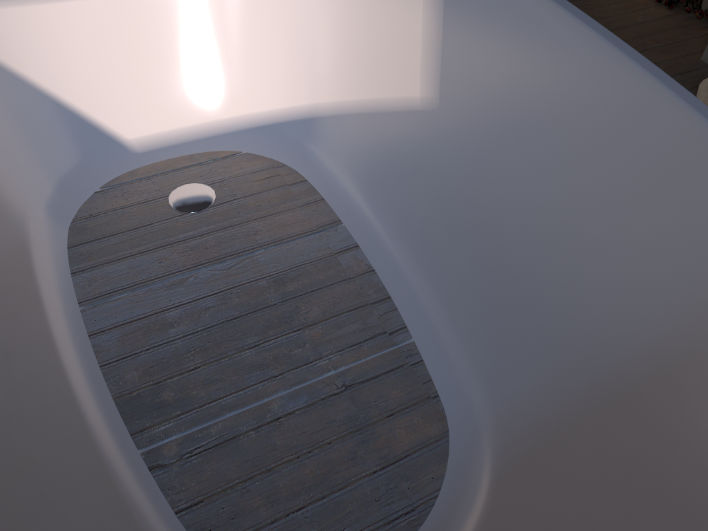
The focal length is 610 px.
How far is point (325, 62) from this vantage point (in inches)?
64.7

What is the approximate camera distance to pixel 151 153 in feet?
5.66

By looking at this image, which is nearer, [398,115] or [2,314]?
[2,314]

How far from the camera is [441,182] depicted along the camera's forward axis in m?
1.34

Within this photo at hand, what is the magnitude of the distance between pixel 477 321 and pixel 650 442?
47 centimetres

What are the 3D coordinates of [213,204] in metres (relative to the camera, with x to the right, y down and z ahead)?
(-0.37, -0.16, 1.61)

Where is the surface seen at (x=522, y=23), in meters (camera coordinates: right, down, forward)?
(0.30, -0.43, 1.08)

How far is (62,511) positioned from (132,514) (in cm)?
18

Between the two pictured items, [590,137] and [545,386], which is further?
[545,386]

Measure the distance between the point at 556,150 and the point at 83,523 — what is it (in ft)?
3.08

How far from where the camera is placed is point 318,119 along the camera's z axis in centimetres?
170

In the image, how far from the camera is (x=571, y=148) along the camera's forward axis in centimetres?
100

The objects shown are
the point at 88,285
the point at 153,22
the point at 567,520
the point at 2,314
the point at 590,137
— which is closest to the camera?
the point at 567,520

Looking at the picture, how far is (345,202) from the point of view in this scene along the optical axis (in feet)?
5.29

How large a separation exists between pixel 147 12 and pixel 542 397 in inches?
55.1

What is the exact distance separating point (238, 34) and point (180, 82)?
0.21 m

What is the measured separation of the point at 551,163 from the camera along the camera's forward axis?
1048 mm

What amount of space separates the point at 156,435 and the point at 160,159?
0.86 meters

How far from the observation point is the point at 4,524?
0.69m

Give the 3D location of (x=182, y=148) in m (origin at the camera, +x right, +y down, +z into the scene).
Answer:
(-0.49, -0.33, 1.75)

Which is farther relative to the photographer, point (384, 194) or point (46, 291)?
point (384, 194)

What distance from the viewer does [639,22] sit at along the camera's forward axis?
2.47 metres

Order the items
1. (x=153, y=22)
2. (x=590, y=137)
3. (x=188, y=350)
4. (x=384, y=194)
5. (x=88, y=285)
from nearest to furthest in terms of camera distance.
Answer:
(x=590, y=137)
(x=188, y=350)
(x=88, y=285)
(x=384, y=194)
(x=153, y=22)
